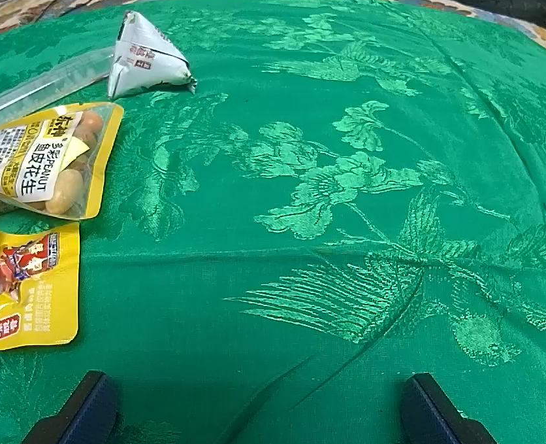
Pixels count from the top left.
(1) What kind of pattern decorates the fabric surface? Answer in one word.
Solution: Floral
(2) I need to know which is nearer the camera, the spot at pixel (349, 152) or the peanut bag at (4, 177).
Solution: the peanut bag at (4, 177)
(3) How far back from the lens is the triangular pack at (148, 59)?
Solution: 22.1 centimetres
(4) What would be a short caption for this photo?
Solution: Snack packets on green cloth
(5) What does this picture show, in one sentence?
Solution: Several small snack packets and a clear plastic item lie at the left side of a shiny green cloth, with two dark gripper tips at the bottom edge.
